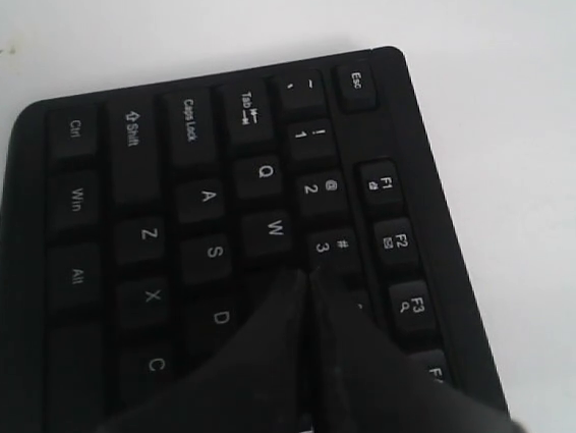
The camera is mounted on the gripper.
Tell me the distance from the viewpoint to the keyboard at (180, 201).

15.8 centimetres.

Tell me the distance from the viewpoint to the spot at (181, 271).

15.2 centimetres.

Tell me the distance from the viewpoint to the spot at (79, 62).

19.8 centimetres.

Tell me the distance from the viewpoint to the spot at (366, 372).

7.2 centimetres.

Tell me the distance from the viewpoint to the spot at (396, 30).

20.1 centimetres.

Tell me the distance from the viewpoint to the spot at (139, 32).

20.2 centimetres.

